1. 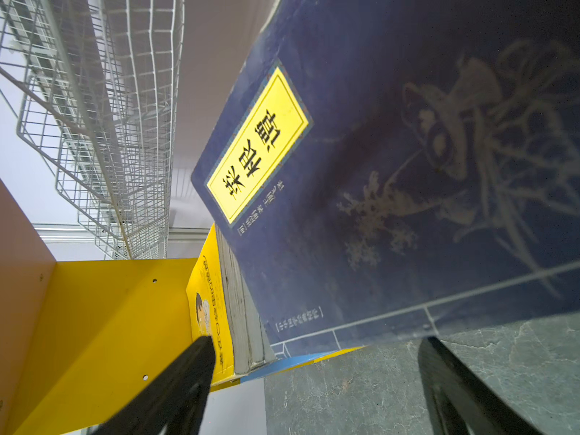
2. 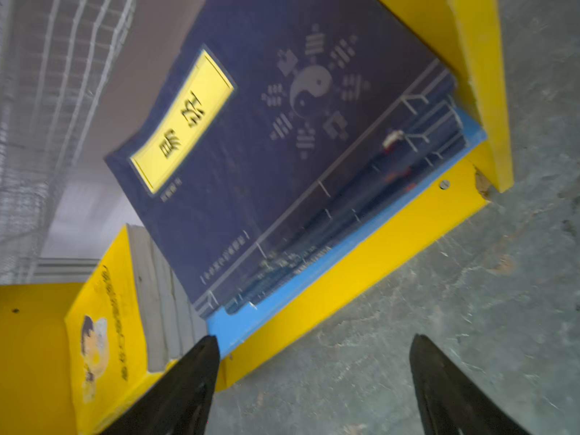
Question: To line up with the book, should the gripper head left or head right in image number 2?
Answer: left

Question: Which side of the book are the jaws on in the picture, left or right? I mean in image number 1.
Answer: left

